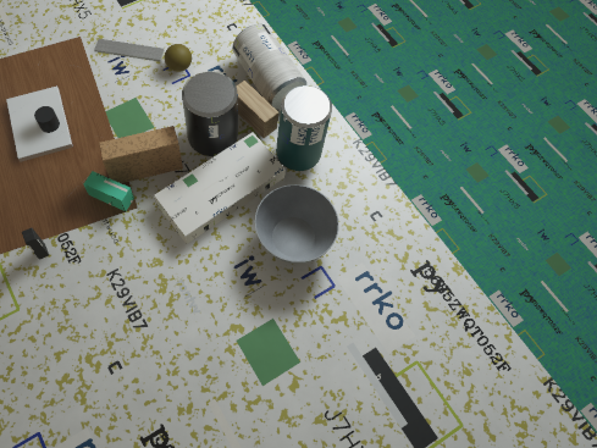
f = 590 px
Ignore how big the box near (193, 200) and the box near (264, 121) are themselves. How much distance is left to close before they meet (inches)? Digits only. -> 0.6
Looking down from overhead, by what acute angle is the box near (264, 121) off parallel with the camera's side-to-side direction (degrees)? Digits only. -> 47
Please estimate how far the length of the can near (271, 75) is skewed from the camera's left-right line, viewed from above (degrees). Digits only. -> 60
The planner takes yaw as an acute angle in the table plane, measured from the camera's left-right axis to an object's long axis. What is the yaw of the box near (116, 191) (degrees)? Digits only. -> 23
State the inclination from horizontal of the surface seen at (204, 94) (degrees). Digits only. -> 0
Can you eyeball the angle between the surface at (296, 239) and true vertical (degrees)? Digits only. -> 90
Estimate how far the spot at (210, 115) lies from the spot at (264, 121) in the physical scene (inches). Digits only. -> 4.0
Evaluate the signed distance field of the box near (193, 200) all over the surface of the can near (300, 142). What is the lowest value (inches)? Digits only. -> 0.4
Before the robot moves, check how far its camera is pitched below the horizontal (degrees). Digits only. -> 66
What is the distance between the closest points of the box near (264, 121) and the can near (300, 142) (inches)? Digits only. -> 0.7
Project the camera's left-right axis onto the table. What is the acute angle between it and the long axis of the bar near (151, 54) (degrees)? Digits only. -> 8
